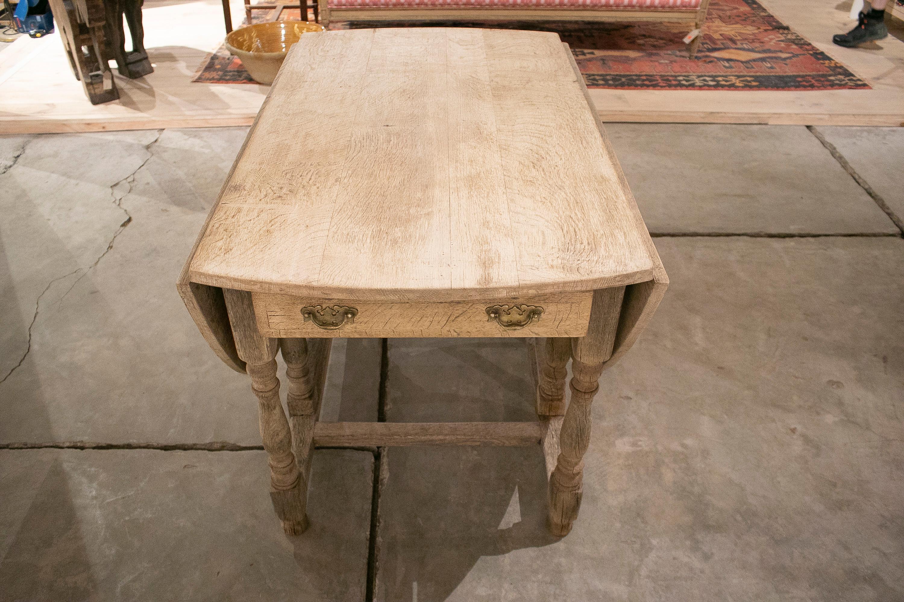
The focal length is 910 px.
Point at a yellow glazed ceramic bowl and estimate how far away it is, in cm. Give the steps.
Position in the image: (267, 45)
Edges: (239, 58), (317, 23)
Size in pixels = sqrt((317 - 239)^2 + (58 - 23)^2) = 85 px
Physical size ≈ 33.3 cm
Distance = focal length * physical size / size in pixels = 910 * 33.3 / 85 = 356.5 cm
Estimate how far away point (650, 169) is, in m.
2.927
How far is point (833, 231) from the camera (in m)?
2.664
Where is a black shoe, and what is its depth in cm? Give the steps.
Position in the image: (862, 32)
Edges: (833, 41), (884, 23)
Size in pixels = sqrt((884 - 833)^2 + (41 - 23)^2) = 54 px
Physical size ≈ 22.4 cm
Distance = focal length * physical size / size in pixels = 910 * 22.4 / 54 = 377.5 cm
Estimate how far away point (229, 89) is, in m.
3.325
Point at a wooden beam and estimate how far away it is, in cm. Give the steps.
Position in the image: (503, 14)
Edges: (330, 12), (696, 14)
Size in pixels = sqrt((696 - 330)^2 + (14 - 12)^2) = 366 px
Physical size ≈ 142.6 cm
Distance = focal length * physical size / size in pixels = 910 * 142.6 / 366 = 354.6 cm
